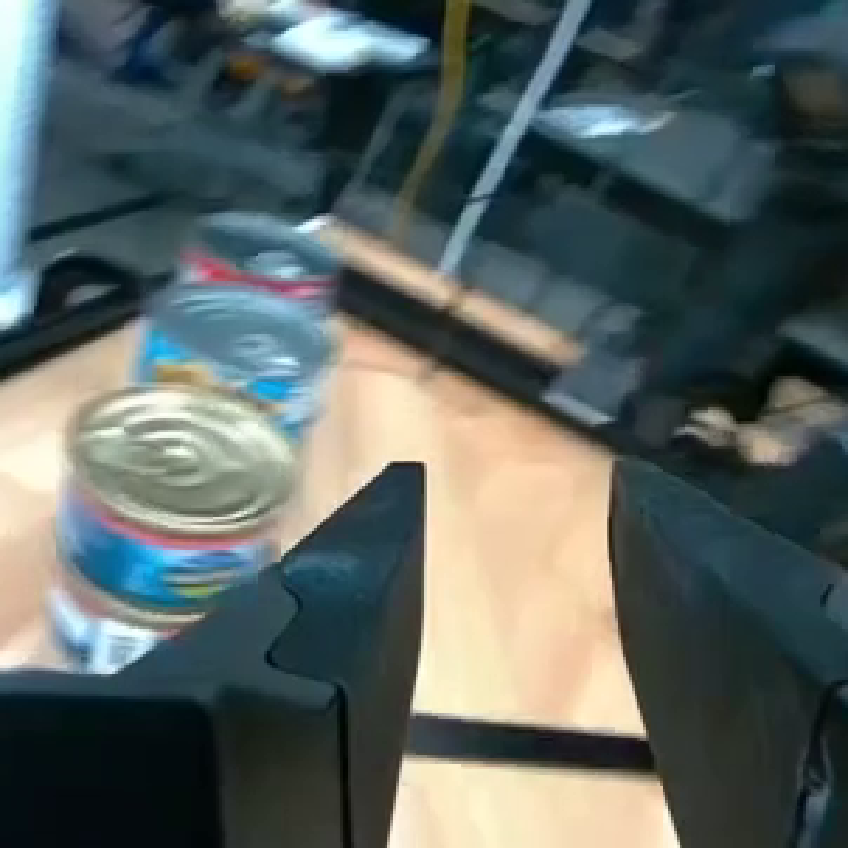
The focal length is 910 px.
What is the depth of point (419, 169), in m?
2.928
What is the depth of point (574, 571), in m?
0.577
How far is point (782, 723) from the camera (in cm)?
6.4
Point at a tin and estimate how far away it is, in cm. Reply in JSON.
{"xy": [231, 338], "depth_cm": 40.3}
